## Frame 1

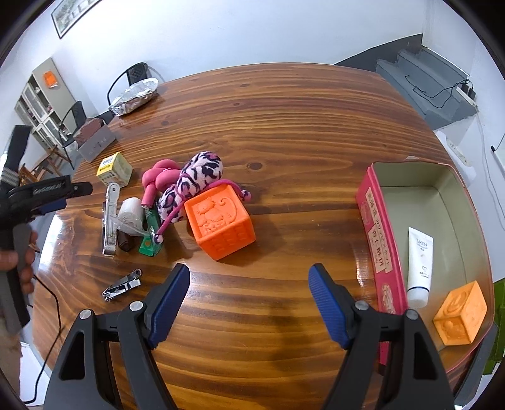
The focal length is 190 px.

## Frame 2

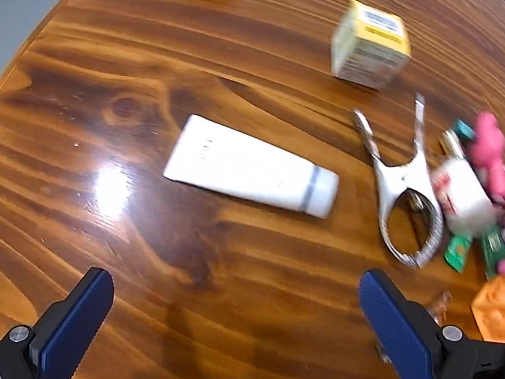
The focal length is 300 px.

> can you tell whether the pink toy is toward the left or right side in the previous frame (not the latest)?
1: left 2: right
1
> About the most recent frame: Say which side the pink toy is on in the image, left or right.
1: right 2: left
1
